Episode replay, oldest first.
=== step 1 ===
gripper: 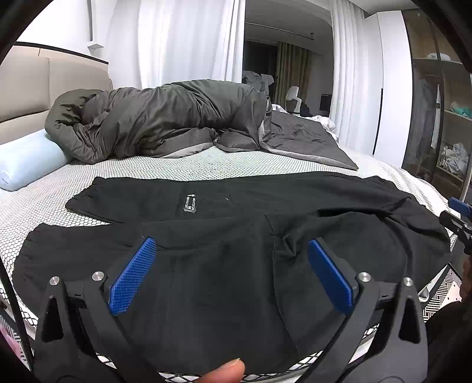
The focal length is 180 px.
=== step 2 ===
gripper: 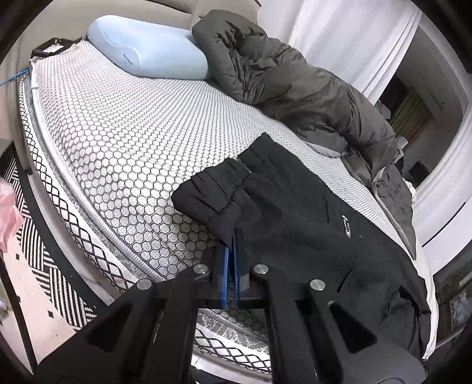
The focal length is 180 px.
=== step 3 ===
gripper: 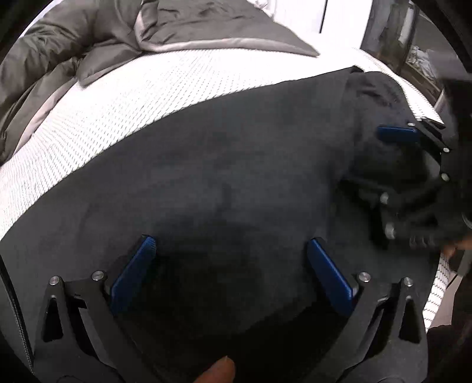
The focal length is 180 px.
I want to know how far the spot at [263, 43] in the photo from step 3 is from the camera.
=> 34.9 centimeters
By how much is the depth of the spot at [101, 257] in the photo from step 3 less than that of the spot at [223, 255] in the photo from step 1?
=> 13.7 centimeters
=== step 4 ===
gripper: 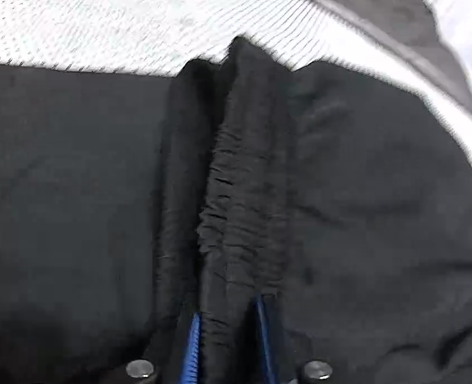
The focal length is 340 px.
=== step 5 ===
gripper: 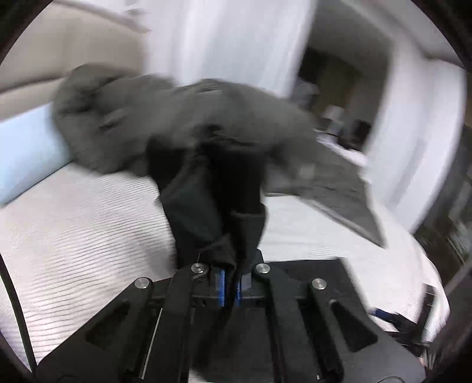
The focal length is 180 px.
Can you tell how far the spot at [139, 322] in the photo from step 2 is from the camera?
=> 4.3 centimeters
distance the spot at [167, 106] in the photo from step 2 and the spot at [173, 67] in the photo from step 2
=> 21.6 centimeters
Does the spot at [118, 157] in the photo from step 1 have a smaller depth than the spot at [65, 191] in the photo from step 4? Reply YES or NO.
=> NO
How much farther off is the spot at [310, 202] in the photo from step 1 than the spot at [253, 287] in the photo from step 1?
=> 18.5 centimeters
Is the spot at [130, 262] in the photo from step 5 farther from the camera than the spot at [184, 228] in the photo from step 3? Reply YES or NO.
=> YES
